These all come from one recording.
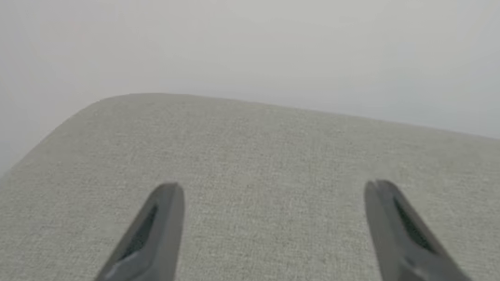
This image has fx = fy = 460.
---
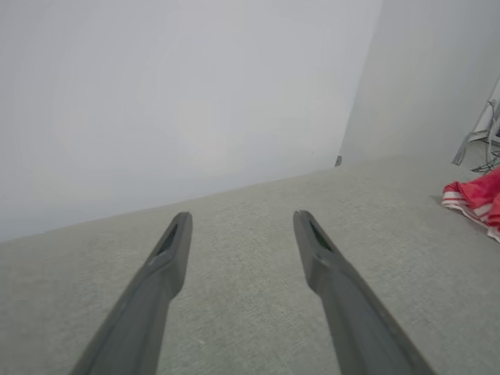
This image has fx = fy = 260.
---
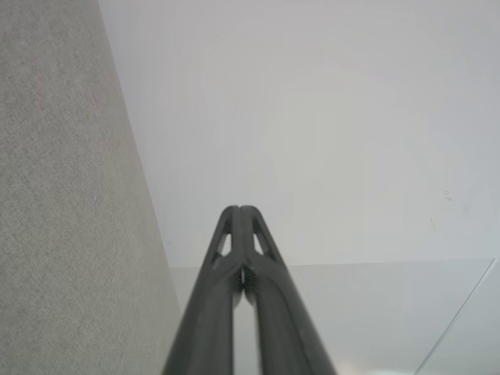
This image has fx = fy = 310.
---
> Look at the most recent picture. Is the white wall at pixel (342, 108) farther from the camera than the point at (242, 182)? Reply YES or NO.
NO
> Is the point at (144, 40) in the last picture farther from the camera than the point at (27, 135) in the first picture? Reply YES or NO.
NO
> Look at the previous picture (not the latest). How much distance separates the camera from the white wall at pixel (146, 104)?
approx. 39.6 centimeters
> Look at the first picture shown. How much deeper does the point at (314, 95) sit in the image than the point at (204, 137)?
approx. 23.6 centimeters
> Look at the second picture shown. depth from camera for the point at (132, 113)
approx. 39.4 centimeters
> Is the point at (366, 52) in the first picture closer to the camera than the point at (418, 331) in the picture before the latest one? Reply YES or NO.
NO
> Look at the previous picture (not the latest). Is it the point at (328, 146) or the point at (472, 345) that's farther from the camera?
the point at (328, 146)
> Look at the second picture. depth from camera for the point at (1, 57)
approx. 27.8 centimeters
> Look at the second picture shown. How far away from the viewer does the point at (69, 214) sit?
approx. 42.2 centimeters
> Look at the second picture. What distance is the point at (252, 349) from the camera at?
approx. 17.6 centimeters
